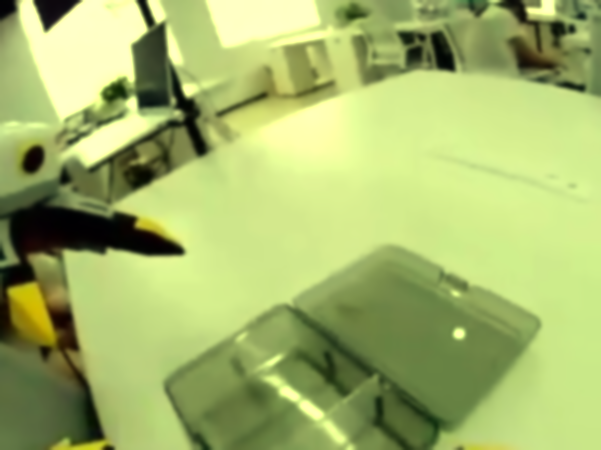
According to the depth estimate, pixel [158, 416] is eleven inches from the camera.
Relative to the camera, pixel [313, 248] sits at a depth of seventeen inches.
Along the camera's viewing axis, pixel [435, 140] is twenty-four inches out.
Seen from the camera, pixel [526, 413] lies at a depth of eight inches.
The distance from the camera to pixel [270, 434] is nine inches.
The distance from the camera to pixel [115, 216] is eleven inches.
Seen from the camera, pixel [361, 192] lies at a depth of twenty inches.
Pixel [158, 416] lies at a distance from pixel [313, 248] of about ten inches.
